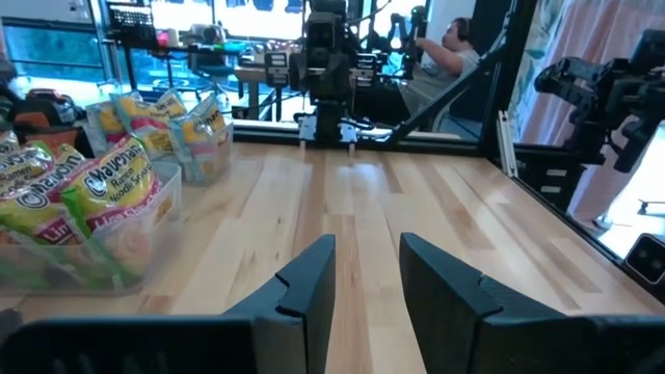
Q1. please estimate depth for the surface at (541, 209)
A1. 54.6 centimetres

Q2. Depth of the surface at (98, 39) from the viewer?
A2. 415.4 centimetres

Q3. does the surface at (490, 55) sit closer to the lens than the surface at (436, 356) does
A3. no

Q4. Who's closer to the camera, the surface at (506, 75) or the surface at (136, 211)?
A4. the surface at (136, 211)

